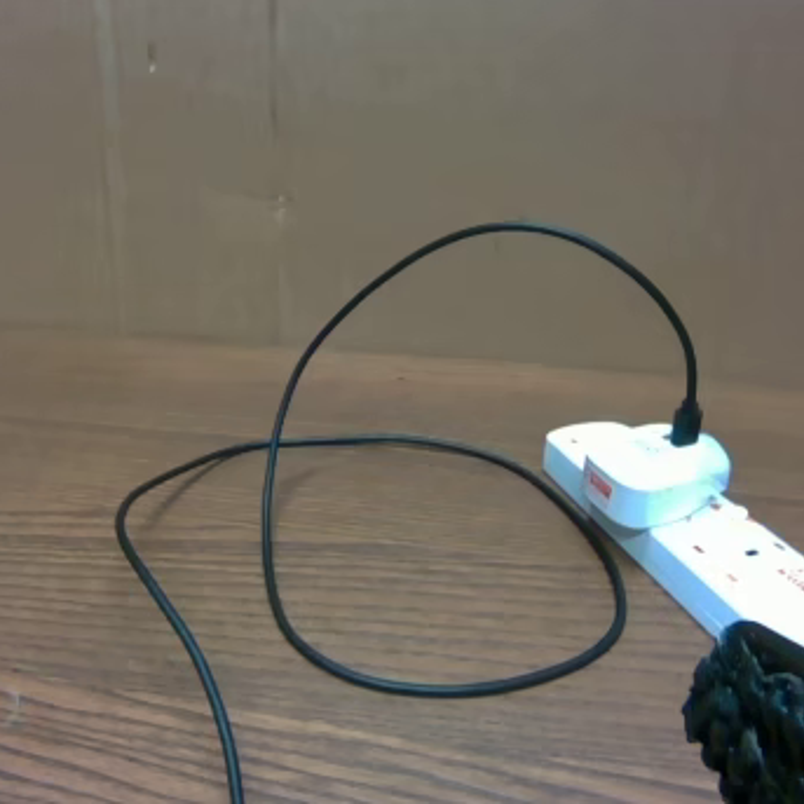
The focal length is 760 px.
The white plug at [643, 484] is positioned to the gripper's right.
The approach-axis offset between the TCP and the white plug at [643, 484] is 24.8 cm.
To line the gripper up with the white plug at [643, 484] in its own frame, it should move 14.4 cm right and 13.1 cm down.
